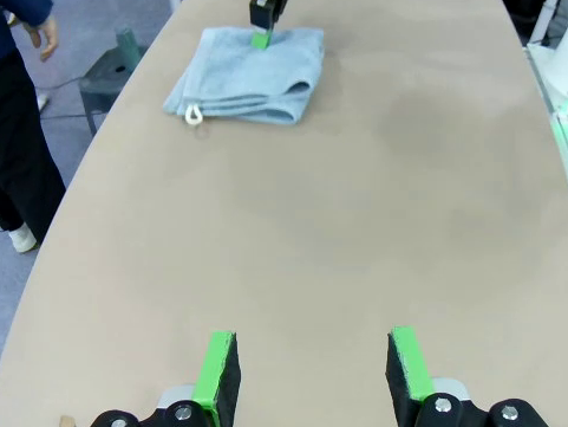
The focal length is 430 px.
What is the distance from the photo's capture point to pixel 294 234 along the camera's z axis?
420 millimetres

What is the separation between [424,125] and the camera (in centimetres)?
49.9

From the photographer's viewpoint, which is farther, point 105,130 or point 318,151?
point 105,130

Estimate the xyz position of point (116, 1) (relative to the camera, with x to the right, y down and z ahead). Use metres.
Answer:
(-1.158, -1.446, 2.537)

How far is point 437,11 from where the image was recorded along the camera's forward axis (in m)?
0.665

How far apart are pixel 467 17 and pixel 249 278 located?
60.0 cm

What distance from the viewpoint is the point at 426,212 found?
1.407ft

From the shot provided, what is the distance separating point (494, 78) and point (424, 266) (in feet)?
1.131

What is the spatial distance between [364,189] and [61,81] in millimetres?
2200

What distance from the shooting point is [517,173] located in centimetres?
45.5

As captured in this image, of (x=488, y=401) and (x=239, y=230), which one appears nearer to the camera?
(x=488, y=401)

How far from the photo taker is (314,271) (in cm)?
39.7

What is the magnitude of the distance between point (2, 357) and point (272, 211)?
32.5cm

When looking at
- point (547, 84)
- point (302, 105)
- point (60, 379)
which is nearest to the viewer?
point (60, 379)

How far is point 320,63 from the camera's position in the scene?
1.744ft

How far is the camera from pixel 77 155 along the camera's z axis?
5.698ft

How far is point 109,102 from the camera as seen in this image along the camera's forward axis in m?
1.323

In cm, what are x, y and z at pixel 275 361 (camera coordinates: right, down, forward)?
(-0.8, 12.6, 35.1)

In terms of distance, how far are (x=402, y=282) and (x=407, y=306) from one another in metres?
0.025

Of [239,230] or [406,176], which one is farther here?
[406,176]

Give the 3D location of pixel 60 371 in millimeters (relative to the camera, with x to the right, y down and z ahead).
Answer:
(-214, 146, 349)

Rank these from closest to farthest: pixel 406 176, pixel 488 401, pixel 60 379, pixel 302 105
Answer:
pixel 488 401 → pixel 60 379 → pixel 406 176 → pixel 302 105

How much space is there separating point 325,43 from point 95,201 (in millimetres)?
392
